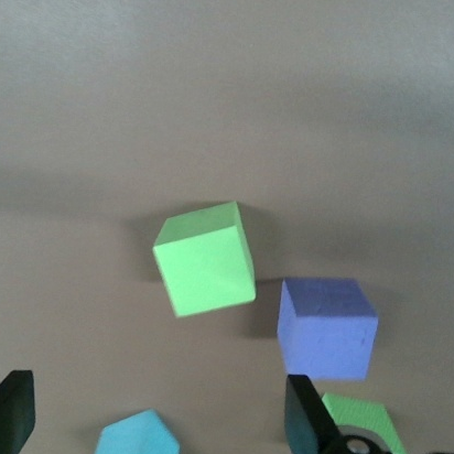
Would a 20 cm slot accommodate the purple block at column 327, row 325 widthwise? Yes
need distance the green block at column 202, row 253 to the purple block at column 327, row 325 11.2 cm
